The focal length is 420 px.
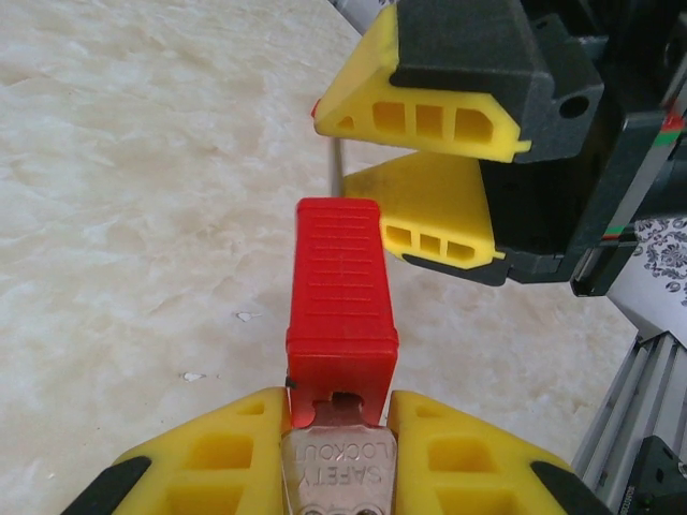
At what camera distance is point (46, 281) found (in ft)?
0.73

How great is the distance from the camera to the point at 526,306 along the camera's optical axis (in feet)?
1.39

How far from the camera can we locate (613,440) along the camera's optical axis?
0.37 m

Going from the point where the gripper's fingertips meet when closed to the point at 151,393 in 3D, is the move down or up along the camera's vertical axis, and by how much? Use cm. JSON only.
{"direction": "down", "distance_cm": 3.4}

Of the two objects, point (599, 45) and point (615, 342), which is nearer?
point (599, 45)

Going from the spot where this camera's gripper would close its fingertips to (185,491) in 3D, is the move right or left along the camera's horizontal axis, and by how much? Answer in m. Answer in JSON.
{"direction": "left", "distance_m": 0.022}

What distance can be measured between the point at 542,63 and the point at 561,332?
0.40m

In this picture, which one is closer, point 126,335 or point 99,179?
point 126,335

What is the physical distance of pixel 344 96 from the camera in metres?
0.12

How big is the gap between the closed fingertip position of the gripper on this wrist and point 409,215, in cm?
8.0

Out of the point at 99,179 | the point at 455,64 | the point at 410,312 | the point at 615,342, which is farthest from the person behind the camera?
the point at 615,342

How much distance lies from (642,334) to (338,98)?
1.954 feet

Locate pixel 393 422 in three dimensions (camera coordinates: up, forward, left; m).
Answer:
(-0.032, 0.084, -0.011)

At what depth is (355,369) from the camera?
75 millimetres

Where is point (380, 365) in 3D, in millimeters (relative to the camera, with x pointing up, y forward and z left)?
(-18, 75, -8)

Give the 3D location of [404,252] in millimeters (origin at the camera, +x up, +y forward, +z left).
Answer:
(3, 162, -26)

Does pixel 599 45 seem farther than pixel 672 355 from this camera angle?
No

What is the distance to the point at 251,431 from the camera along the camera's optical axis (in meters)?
0.07

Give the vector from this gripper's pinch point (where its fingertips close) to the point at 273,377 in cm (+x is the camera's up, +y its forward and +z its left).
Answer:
(-3.5, 15.8, 3.8)

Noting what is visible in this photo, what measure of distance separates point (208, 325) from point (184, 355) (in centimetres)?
2.4

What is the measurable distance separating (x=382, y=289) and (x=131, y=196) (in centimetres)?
25.1

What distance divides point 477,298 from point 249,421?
0.35 metres

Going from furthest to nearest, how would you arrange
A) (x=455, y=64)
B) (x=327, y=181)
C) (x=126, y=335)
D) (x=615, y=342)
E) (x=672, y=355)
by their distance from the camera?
(x=672, y=355), (x=615, y=342), (x=327, y=181), (x=126, y=335), (x=455, y=64)

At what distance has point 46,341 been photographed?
8.14 inches

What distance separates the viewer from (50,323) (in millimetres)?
212

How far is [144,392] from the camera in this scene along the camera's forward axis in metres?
0.21

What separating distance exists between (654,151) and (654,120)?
0.01 metres
